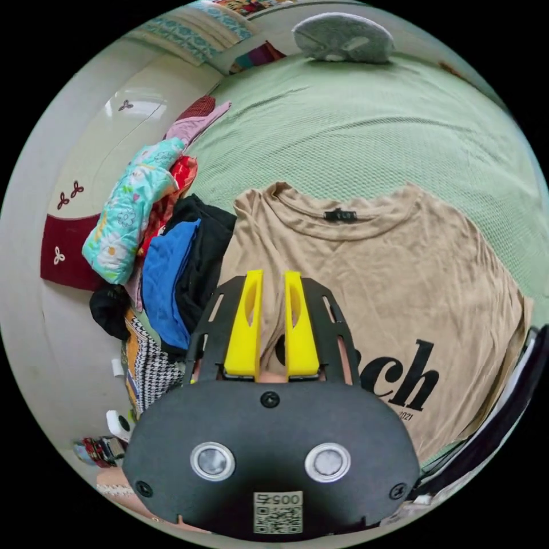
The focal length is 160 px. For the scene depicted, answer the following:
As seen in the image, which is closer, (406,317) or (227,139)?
(406,317)

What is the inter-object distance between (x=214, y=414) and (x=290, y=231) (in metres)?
0.226

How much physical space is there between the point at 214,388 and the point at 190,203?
421mm

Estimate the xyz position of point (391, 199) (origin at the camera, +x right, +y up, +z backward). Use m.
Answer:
(0.154, 0.104, -0.165)

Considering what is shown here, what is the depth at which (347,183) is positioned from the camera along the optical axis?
198mm

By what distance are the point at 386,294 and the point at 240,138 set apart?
0.519 metres

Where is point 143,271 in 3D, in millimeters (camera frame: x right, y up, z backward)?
(-390, 18, -372)

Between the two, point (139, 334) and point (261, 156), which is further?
point (139, 334)

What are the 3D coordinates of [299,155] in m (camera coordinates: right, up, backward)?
(0.043, 0.225, -0.242)

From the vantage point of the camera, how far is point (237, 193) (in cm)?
29.9

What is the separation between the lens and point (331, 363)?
0.061 meters

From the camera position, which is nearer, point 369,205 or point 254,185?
point 369,205

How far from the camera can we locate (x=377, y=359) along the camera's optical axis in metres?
0.165

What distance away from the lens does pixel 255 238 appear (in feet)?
0.805

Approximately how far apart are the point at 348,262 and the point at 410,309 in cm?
10.1

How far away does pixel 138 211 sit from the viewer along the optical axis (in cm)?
36.7

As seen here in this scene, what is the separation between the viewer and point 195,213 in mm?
331

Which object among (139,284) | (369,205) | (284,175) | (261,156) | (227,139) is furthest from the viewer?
(139,284)

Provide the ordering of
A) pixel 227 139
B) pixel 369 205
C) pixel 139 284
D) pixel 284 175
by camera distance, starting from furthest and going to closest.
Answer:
pixel 139 284, pixel 227 139, pixel 284 175, pixel 369 205

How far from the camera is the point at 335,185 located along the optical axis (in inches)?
8.10

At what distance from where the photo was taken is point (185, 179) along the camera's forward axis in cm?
45.1

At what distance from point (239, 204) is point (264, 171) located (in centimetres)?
10.0

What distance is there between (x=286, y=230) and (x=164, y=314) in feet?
1.098
